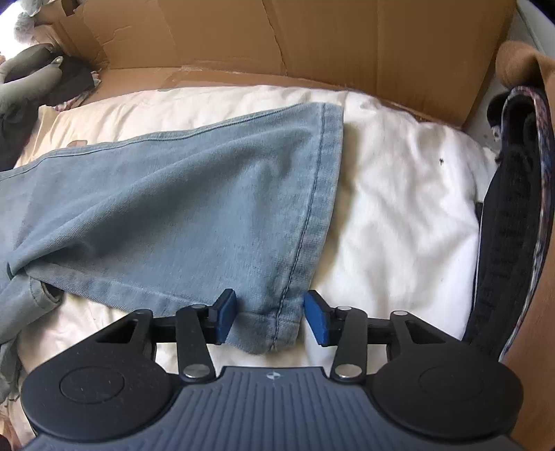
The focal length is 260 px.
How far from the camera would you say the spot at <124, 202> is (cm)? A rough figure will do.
17
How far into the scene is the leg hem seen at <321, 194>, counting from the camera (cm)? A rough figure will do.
15
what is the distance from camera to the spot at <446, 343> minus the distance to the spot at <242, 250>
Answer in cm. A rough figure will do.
-9
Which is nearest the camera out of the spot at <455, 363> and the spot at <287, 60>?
spot at <455, 363>
